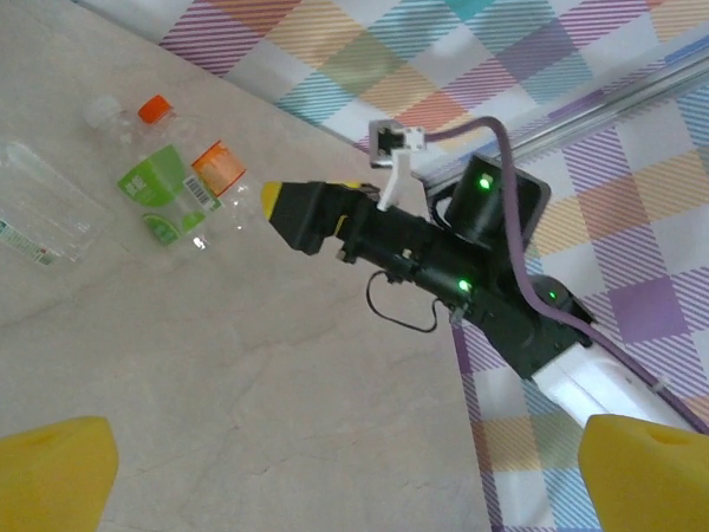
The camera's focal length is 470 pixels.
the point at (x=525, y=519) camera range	78.3 centimeters
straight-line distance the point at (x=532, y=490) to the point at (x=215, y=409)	60.3 centimeters
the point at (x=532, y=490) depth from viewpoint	78.4 centimeters
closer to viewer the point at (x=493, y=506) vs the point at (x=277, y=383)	the point at (x=277, y=383)
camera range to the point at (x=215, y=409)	43.9 centimeters
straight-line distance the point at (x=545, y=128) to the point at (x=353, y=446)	63.2 centimeters
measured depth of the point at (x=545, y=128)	82.7 centimeters
